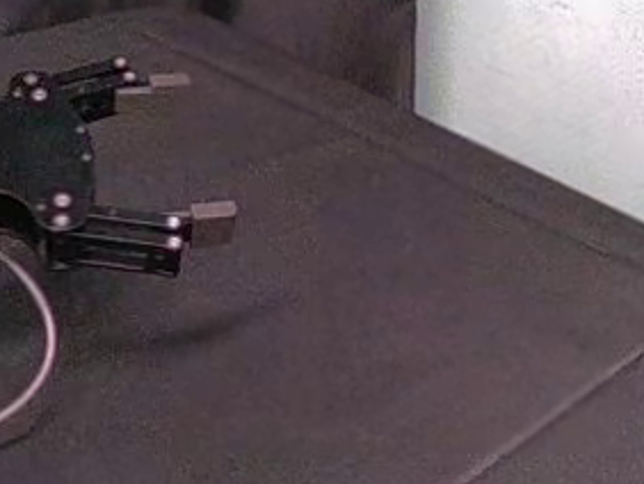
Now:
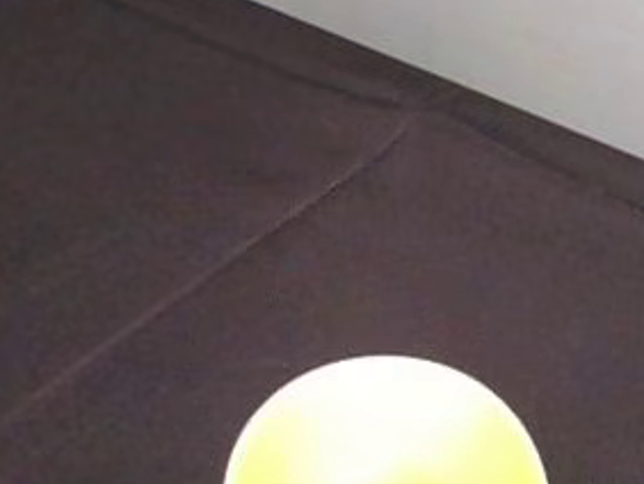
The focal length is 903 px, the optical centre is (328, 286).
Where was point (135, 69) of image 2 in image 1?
[449, 228]
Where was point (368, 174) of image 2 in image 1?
out of view
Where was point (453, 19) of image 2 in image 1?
out of view
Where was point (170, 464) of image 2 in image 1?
out of view
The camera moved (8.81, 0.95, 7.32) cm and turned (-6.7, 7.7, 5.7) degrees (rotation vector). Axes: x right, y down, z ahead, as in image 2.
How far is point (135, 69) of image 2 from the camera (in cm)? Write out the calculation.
In image 1: (449, 228)
Lens distortion: small
Without the rotation = (449, 228) rotated by (6.7, -7.7, -5.7) degrees = (316, 116)
Shift in x = 316 - 135 = 181 px
Pixels from centre = 316 - 328 = -12 px
Depth = (focal length · move right - pixels from centre · move ahead) / shift = (903 · 8.81 - (-12) · 7.32) / 181 = (7955.43 - (-87.84)) / 181 = 8043.27 / 181 = 44.4 cm
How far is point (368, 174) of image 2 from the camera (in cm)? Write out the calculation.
In image 1: out of view, so can't triangulate
Depth by eye ≈ 37.8 cm
